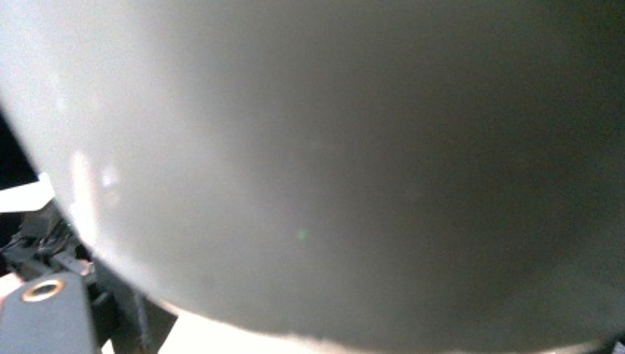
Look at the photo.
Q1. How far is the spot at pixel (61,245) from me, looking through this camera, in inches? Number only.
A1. 13.1

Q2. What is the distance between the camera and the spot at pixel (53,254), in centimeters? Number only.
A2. 32.2

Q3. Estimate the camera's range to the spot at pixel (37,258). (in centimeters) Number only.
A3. 32.2

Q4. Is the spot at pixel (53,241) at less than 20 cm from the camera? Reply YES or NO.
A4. NO

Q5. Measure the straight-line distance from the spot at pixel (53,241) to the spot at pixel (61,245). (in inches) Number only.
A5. 0.4

